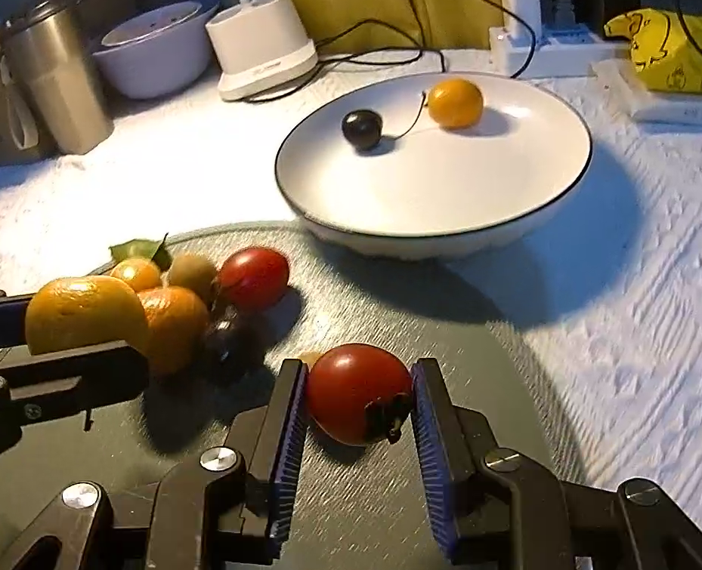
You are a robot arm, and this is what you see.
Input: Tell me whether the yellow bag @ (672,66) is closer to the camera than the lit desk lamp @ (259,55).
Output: Yes.
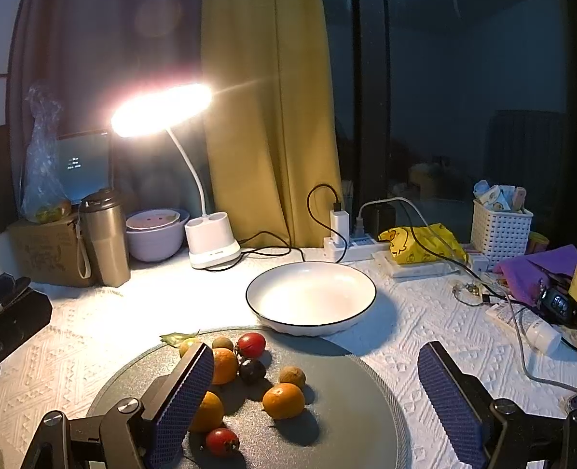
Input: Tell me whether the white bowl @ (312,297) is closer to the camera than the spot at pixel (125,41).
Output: Yes.
